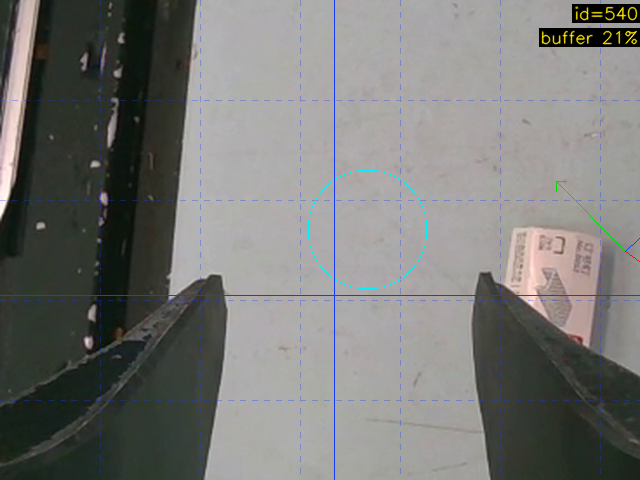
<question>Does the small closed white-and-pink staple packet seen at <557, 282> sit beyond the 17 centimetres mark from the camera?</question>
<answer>Yes.</answer>
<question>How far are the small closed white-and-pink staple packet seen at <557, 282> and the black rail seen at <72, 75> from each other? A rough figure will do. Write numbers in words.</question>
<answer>Twenty-five centimetres.</answer>
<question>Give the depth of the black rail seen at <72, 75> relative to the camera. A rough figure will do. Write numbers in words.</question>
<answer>Thirty-seven centimetres.</answer>
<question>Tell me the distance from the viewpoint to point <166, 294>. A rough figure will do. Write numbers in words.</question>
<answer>Thirty-five centimetres.</answer>
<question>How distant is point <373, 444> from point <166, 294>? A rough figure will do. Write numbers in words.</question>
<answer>Twelve centimetres.</answer>
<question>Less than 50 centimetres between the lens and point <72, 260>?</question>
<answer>Yes.</answer>
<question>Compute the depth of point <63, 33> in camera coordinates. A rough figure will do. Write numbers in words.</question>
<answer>Thirty-eight centimetres.</answer>
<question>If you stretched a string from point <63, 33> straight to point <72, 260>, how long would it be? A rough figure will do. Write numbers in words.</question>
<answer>Eleven centimetres.</answer>
